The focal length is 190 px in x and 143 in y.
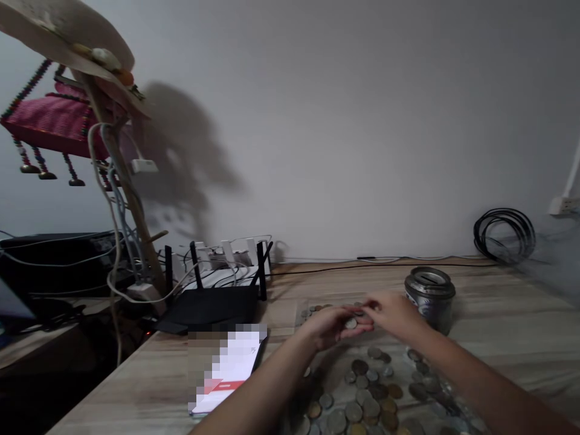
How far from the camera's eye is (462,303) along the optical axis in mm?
421

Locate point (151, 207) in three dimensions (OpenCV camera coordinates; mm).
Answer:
(-492, -51, 798)

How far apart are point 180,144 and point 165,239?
1.565 feet

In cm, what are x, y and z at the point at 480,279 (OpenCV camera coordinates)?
(63.4, 27.4, 53.8)

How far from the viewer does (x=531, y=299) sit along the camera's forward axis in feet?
1.30

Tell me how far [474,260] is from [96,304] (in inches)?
50.70

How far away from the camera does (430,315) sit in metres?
0.34

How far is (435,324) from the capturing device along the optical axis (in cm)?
33.7

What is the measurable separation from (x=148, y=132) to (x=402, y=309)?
889mm

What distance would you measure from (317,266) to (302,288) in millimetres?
162

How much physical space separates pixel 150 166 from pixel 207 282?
477mm

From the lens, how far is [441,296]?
1.068 feet

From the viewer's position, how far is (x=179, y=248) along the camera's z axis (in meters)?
0.85

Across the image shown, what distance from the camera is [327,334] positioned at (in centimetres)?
32.2

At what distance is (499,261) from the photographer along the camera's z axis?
0.59 m

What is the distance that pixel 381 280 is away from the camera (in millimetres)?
563

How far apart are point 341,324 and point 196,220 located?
680 millimetres

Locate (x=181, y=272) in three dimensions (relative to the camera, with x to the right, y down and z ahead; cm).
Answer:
(-32.0, 22.0, 65.1)
